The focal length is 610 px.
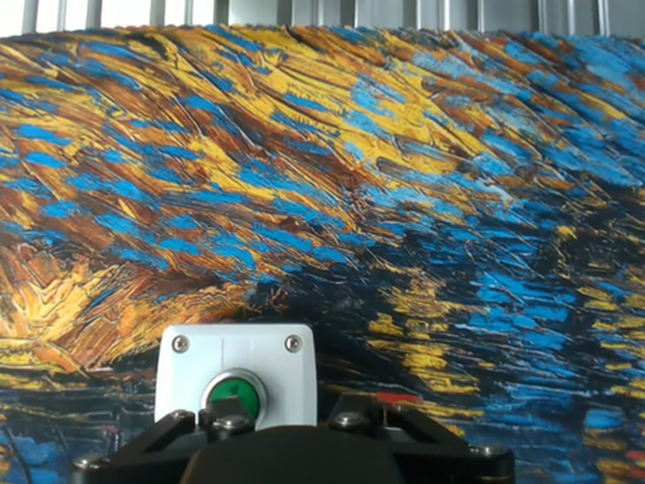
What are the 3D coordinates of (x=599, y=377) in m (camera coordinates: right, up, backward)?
(0.160, -0.078, -0.359)

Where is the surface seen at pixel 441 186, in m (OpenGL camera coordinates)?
(0.072, 0.034, -0.372)

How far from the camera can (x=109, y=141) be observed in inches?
14.44

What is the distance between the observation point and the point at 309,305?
358mm

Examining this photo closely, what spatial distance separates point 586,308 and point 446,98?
0.494 ft

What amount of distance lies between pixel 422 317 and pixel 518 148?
120mm

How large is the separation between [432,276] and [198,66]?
0.629ft

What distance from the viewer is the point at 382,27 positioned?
1.261ft

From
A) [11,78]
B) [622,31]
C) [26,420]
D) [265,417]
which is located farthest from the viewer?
[622,31]

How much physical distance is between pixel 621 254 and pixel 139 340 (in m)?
0.290

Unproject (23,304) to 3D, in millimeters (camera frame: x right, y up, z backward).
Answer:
(-174, -36, -350)

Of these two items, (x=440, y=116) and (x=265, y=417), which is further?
(x=440, y=116)

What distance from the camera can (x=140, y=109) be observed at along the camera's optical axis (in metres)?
0.370

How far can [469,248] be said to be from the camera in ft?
1.204

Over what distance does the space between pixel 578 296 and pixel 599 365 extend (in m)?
0.041

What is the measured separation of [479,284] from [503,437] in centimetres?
8.8

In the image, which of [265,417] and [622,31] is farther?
[622,31]

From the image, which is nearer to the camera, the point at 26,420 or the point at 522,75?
the point at 26,420

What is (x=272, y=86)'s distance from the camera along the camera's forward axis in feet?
1.232

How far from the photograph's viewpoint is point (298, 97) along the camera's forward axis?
37.6 centimetres

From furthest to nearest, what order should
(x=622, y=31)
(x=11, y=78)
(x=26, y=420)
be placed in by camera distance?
(x=622, y=31) → (x=11, y=78) → (x=26, y=420)

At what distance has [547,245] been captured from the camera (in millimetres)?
369

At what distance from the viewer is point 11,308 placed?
35.0cm
